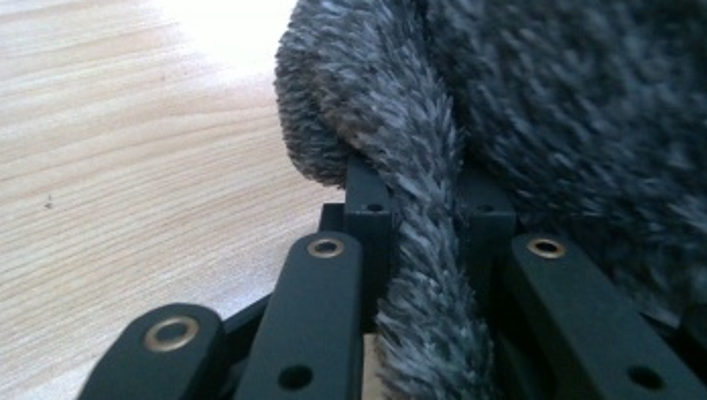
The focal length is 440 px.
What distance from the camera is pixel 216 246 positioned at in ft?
0.59

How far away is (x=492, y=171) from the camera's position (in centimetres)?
9.6

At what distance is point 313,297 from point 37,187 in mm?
173

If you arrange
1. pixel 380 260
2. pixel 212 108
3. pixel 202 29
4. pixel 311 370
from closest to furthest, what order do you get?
pixel 311 370
pixel 380 260
pixel 212 108
pixel 202 29

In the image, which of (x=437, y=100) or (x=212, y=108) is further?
(x=212, y=108)

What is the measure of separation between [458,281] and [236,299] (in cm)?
10.7

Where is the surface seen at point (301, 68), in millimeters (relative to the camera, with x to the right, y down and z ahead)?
(-13, -33, 109)

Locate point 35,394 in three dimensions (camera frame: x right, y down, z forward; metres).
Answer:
(-0.101, 0.062, 0.148)

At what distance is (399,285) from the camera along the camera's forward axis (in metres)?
0.09

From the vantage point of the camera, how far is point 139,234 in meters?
0.18

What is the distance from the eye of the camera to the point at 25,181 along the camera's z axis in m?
0.19

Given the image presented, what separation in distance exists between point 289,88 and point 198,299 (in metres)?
0.09

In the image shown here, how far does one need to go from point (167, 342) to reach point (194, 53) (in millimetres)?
205

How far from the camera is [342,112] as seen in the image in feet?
0.33

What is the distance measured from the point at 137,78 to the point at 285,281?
19.4 centimetres

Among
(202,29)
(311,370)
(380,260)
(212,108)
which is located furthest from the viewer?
(202,29)

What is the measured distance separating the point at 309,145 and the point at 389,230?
0.155 feet

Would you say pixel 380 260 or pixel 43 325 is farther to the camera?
pixel 43 325

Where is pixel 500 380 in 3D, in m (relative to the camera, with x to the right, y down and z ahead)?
(0.027, 0.033, 0.078)

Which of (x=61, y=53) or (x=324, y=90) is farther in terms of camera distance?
(x=61, y=53)

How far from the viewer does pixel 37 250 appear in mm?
173

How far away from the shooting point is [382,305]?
3.38 inches

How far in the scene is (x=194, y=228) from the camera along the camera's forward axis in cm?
18.2
